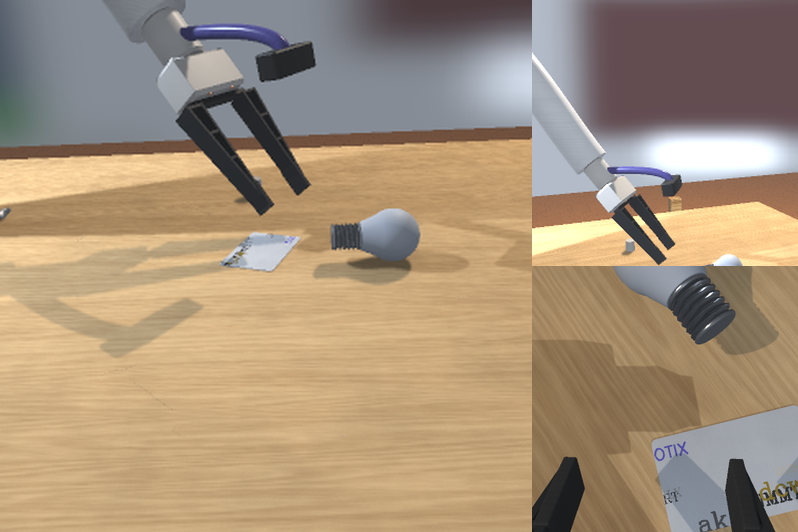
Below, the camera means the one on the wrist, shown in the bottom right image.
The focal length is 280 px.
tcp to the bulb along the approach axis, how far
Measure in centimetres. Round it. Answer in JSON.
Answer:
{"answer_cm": 6}
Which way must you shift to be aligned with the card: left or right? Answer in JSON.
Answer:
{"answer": "right"}
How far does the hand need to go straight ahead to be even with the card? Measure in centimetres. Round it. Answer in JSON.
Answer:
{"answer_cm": 3}
